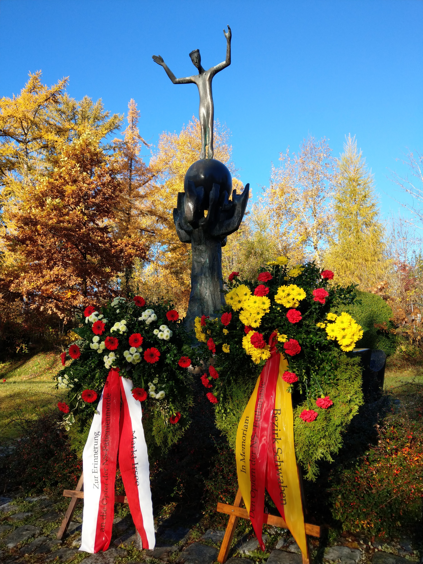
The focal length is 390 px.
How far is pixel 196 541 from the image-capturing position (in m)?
2.73

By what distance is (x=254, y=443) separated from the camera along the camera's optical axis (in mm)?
2465

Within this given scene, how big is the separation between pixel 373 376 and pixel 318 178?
19.8m

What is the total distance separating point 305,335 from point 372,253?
20.7 metres

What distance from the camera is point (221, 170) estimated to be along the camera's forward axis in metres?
7.22

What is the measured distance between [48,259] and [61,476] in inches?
327

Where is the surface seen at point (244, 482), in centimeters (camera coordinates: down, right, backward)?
(131, 22, -252)

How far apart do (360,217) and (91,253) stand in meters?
17.4

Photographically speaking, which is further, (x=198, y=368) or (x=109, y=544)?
(x=198, y=368)

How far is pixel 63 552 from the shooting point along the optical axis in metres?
2.66

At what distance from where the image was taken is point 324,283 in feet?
8.94

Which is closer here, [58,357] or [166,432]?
[166,432]

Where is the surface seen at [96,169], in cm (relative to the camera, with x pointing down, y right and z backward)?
(-346, -355, -1186)

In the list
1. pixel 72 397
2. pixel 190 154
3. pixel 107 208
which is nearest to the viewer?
pixel 72 397

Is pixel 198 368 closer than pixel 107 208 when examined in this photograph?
Yes

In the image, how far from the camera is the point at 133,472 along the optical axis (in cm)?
266

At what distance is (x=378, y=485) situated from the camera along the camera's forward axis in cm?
291

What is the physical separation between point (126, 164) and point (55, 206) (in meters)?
7.10

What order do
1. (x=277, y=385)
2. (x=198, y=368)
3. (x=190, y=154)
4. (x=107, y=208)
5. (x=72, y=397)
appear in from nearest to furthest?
(x=277, y=385), (x=72, y=397), (x=198, y=368), (x=107, y=208), (x=190, y=154)

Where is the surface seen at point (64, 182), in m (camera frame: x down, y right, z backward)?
(-2.99, -4.39, -11.55)

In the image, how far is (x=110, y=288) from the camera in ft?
39.7

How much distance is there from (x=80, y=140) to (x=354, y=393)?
12.0 m

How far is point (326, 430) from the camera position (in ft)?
7.66
